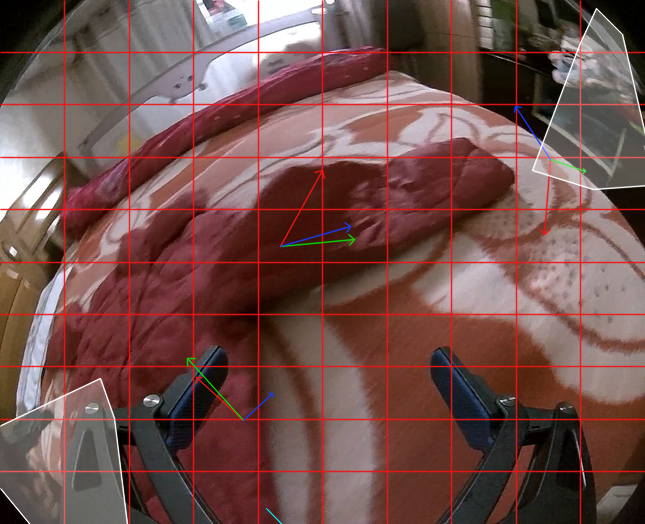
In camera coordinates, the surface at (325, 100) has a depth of 667mm.
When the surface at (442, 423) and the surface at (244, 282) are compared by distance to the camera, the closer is the surface at (442, 423).
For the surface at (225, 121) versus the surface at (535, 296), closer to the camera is the surface at (535, 296).
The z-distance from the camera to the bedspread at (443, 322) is 199mm.
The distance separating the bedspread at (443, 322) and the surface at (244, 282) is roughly 190mm.
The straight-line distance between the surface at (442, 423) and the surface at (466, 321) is 89mm.
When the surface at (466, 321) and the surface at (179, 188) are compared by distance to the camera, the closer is the surface at (466, 321).
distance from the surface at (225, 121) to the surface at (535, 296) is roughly 1019mm
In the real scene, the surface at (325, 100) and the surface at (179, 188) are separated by 535mm, point to point.
